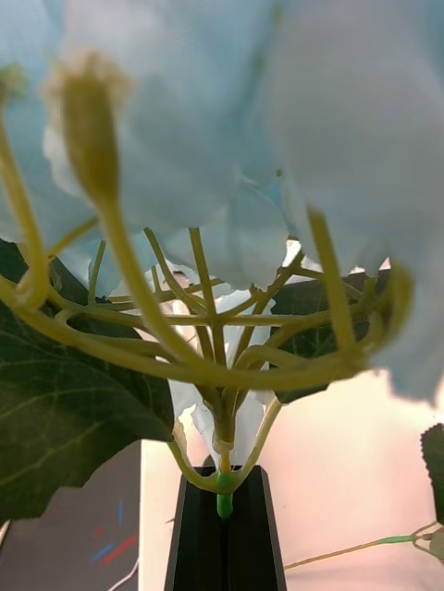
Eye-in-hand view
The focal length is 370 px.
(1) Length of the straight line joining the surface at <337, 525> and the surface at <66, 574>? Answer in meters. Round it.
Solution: 2.00 m
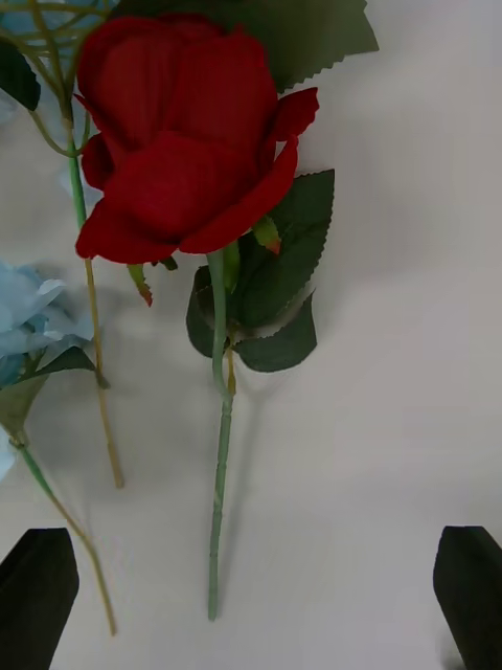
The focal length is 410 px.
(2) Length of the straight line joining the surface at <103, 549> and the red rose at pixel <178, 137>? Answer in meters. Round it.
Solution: 0.29 m
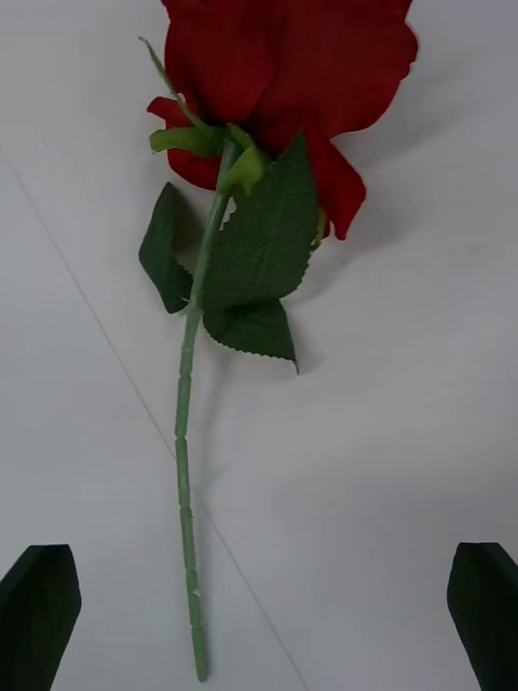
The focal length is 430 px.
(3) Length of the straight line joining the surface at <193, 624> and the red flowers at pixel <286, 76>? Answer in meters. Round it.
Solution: 0.23 m
